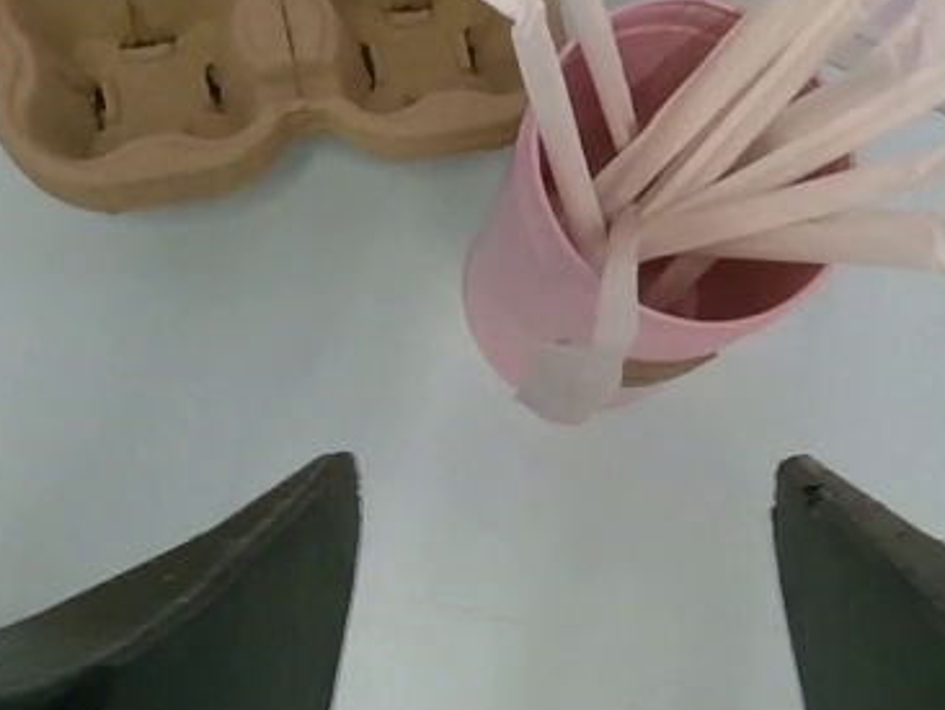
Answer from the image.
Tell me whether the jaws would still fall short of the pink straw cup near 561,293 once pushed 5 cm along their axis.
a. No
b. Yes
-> b
